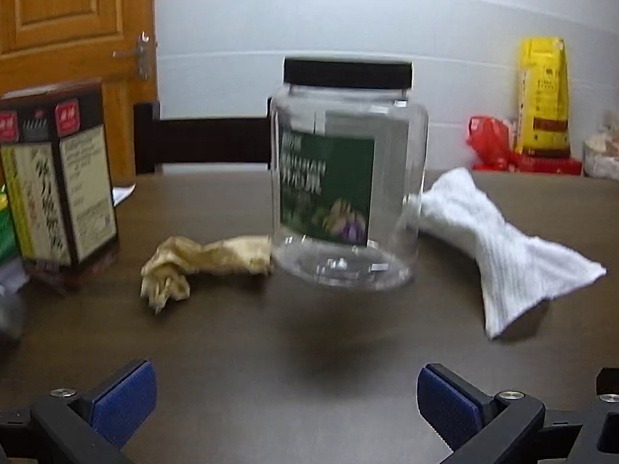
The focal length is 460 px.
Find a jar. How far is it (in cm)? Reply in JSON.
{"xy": [351, 137], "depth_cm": 28.7}
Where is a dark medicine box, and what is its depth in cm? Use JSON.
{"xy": [49, 128], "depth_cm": 27.8}
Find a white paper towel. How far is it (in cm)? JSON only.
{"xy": [523, 270], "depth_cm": 29.2}
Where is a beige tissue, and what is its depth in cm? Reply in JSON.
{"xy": [179, 256], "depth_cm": 33.2}
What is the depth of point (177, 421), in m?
0.22
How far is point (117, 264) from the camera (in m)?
0.37
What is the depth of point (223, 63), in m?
1.73
